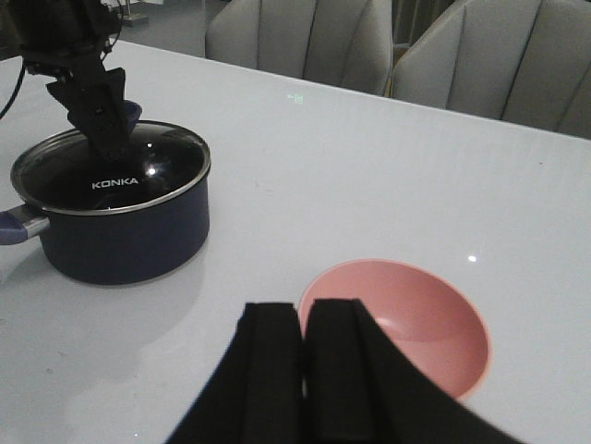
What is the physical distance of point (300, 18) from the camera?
3.827ft

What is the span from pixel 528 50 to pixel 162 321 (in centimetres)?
96.7

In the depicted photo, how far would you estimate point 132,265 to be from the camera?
0.401m

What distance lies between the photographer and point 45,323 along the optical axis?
376 millimetres

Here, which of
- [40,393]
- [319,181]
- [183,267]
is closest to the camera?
[40,393]

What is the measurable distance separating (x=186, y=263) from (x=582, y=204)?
0.497 m

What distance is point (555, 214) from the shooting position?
56.3cm

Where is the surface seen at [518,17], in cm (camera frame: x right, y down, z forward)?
(48.4, -41.6, 98.4)

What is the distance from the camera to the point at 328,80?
3.825ft

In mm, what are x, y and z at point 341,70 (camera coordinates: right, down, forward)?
(120, -349, 1134)

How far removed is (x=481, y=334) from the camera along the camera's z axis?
32.9 cm

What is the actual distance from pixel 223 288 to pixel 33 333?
0.510 feet

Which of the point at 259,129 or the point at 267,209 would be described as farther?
the point at 259,129

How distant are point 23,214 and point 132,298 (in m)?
0.112

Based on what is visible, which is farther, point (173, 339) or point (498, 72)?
point (498, 72)

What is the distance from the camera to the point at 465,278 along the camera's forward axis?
1.491ft

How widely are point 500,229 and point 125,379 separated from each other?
0.422 m

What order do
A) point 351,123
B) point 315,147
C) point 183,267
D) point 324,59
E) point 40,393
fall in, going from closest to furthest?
point 40,393
point 183,267
point 315,147
point 351,123
point 324,59

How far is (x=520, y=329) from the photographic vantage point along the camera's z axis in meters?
0.403

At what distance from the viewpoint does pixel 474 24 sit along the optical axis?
100.2 centimetres

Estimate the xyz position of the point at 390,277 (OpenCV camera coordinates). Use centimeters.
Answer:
(8.0, 5.4, 37.6)

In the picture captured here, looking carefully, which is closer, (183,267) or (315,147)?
(183,267)

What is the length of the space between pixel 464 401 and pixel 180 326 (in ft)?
0.750
